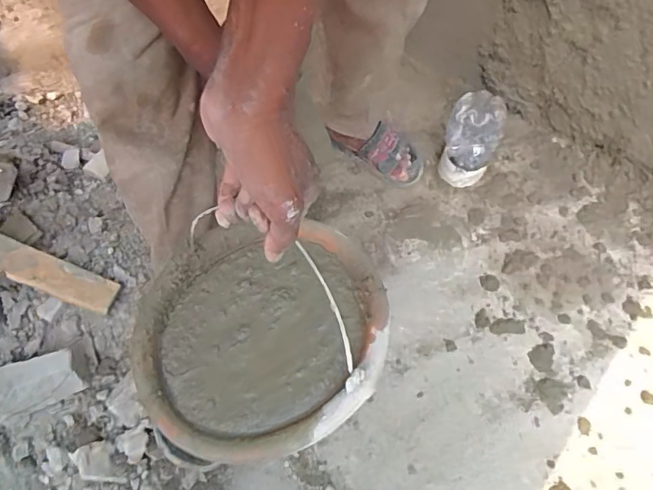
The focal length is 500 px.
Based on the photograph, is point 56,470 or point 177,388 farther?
point 56,470

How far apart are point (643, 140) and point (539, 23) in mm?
293

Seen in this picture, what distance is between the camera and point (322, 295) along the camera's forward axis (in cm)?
55.2

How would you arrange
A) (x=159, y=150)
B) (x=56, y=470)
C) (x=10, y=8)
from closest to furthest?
1. (x=159, y=150)
2. (x=56, y=470)
3. (x=10, y=8)

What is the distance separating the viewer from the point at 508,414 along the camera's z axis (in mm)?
848

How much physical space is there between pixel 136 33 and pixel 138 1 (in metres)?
0.041

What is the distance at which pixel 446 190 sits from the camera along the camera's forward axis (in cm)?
106.2

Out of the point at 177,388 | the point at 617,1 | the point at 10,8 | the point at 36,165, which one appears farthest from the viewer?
the point at 10,8

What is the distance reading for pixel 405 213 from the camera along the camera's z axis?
40.56 inches

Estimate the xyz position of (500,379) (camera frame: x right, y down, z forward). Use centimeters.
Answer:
(27.8, 21.0, 87.6)

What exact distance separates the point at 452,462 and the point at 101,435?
530 mm

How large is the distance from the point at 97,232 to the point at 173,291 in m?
0.461

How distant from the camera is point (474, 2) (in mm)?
1004

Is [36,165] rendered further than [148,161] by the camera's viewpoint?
Yes

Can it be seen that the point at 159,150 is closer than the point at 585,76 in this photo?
Yes

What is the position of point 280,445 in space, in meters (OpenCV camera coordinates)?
(-0.042, 0.168, 0.452)

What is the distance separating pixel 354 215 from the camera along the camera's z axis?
101.7 centimetres

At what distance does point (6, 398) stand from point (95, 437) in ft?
0.462

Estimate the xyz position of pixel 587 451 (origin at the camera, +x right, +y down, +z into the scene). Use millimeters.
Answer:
(382, 298, 829)

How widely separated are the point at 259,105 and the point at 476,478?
2.298ft

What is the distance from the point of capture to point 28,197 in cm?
89.8

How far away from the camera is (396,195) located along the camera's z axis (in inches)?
41.20

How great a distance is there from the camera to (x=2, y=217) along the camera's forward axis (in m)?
0.860
